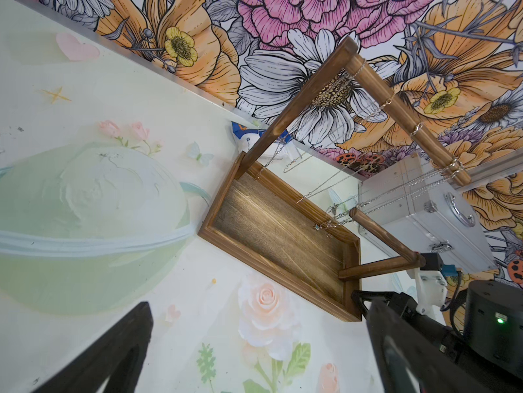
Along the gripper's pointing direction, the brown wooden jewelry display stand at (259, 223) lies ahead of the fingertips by 25.0 cm.
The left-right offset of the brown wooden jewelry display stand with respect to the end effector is 0.5 cm to the left.
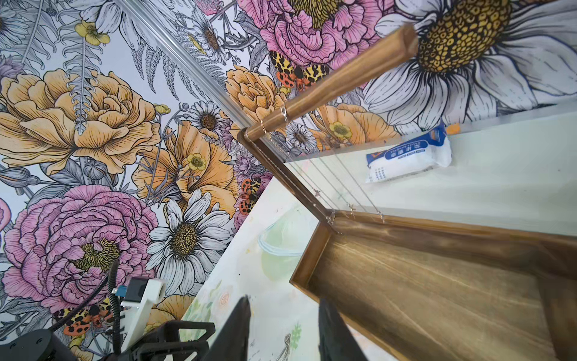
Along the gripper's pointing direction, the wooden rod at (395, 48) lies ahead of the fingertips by 6.7 cm.
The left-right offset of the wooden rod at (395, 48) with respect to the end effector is 6.0 cm to the right.
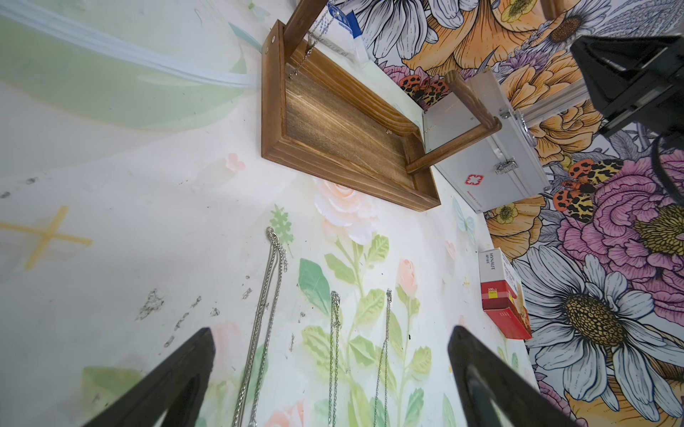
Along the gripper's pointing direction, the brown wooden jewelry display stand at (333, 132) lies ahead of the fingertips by 26.9 cm.
